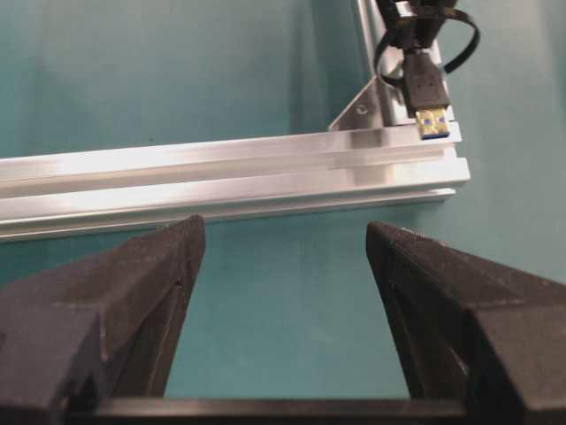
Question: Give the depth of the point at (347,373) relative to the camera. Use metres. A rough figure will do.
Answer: 0.25 meters or so.

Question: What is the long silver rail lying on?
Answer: A flat blue-green surface

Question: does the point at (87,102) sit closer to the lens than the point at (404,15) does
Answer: No.

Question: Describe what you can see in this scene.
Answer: Two dark gripper fingers reach in from the bottom of the view over a plain blue-green surface. Beyond them a long silver metal rail runs across from the left, and another metal bar joins it near its right end. A dark connector with a gold-coloured tip and a looped black cable rests at that corner.

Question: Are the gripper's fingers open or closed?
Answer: The gripper's fingers are open, with a wide gap between them.

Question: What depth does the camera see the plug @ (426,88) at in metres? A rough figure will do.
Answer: Estimated at 0.24 meters.

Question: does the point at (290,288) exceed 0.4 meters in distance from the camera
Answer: No.

